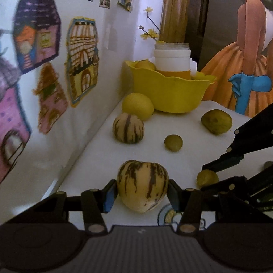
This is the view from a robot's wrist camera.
Q1. depth from camera for the striped melon at (142,186)
Use centimetres. Just the number.
A1. 13.0

Q2. What's the depth of the point at (198,57) in this frame (centimetres)? Just the number.
A2. 58.1

Q3. Find the depth of the point at (17,179). Use centimetres. Just the number.
A3. 8.9

